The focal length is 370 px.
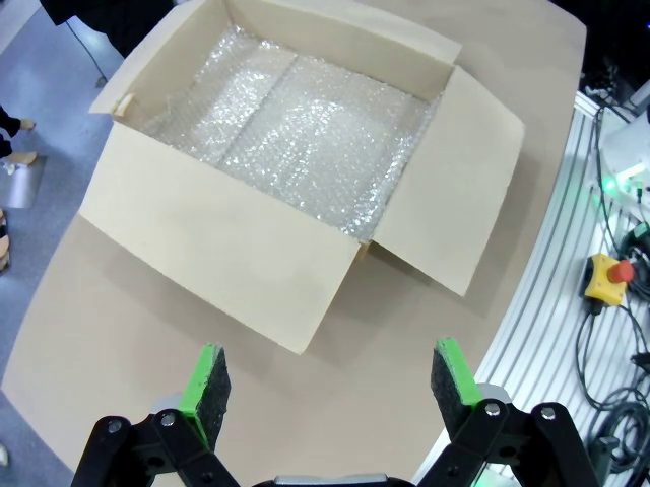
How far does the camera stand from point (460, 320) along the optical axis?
42.8 centimetres

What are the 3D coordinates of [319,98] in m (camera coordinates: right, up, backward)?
(-0.008, 0.212, -0.489)

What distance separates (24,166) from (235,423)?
6.762 ft

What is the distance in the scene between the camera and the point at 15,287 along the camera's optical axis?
54.08 inches

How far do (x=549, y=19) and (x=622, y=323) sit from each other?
0.639 meters

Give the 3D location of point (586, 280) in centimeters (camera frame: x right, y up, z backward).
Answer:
(50.2, -6.0, -57.9)

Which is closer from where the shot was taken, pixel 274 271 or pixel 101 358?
pixel 274 271

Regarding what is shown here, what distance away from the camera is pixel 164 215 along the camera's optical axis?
37.5cm

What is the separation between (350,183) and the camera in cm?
45.8

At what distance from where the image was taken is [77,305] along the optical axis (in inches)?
17.14

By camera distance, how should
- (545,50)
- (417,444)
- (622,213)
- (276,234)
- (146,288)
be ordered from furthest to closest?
(622,213) → (545,50) → (146,288) → (417,444) → (276,234)

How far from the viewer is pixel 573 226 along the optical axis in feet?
1.986

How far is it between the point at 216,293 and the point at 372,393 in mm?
213

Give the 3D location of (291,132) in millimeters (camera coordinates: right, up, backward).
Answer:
(-44, 157, -478)

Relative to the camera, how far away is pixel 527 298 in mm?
576

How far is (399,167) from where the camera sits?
442 millimetres

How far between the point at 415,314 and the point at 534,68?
0.477m

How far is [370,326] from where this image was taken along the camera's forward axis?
0.428 meters

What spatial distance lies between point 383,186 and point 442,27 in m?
0.339

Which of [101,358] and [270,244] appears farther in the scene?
[101,358]

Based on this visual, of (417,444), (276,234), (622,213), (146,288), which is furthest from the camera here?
(622,213)

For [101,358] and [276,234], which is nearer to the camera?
[276,234]

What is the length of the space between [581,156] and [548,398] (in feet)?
1.655
